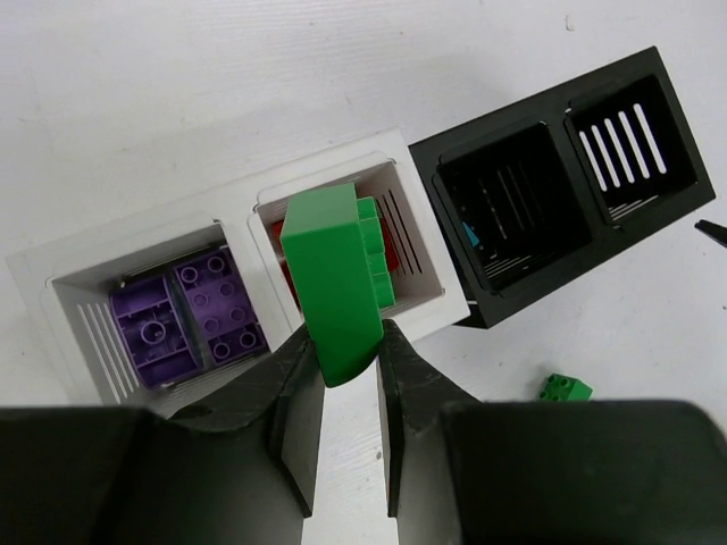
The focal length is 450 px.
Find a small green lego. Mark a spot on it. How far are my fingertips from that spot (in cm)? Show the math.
Where the fingertips would meet: pixel (349, 327), depth ≈ 14.9 cm
Small green lego: pixel (559, 388), depth ≈ 37.9 cm
Forward = object depth − fingertip depth = 37.9 − 14.9 = 23.0 cm
Right of the fingertips ≈ 17.1 cm
Down from the fingertips ≈ 7.8 cm
Distance = √(forward² + right² + down²) = √(23.0² + 17.1² + 7.8²) = 29.7 cm
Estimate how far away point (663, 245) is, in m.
0.44
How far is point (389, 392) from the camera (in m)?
0.09
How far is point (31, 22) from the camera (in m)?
0.30
